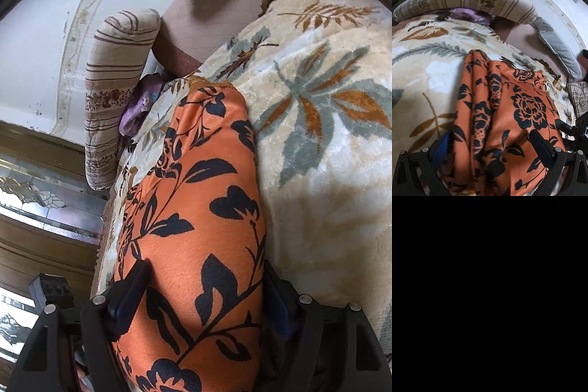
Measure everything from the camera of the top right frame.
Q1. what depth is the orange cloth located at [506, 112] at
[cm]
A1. 10.9 cm, roughly.

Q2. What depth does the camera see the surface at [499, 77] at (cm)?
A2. About 14.7 cm from the camera.

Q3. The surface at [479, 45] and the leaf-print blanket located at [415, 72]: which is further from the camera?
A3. That's the surface at [479, 45].

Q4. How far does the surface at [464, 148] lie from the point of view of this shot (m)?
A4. About 0.084 m.

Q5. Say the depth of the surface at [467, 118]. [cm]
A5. Looks like 10.3 cm.

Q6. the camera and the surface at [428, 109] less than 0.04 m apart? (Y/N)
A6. N

